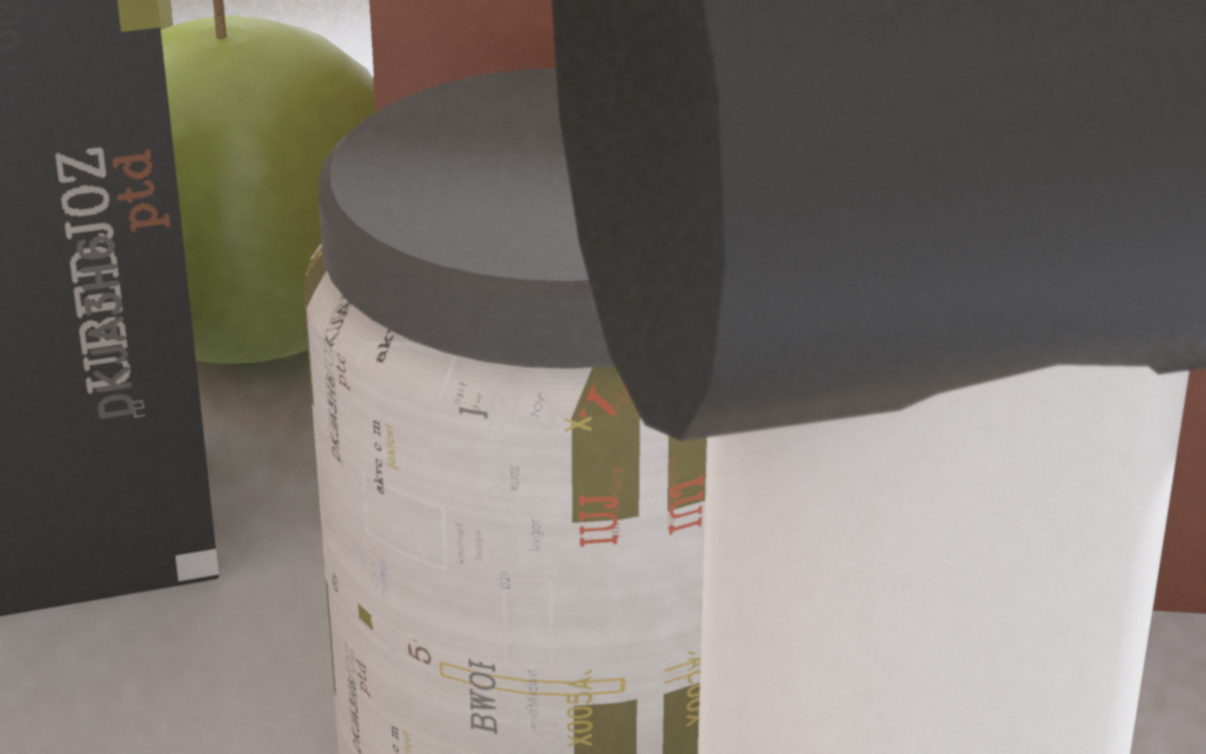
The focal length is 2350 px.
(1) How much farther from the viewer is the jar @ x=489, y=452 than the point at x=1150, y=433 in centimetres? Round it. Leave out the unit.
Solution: 12
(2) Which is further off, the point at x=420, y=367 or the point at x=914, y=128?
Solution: point at x=420, y=367
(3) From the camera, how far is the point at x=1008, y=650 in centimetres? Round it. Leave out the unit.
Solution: 23
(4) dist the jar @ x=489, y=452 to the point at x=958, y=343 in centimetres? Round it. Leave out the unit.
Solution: 15
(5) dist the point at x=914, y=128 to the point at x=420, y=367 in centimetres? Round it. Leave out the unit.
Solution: 17
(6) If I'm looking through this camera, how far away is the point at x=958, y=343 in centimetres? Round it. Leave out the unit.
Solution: 20
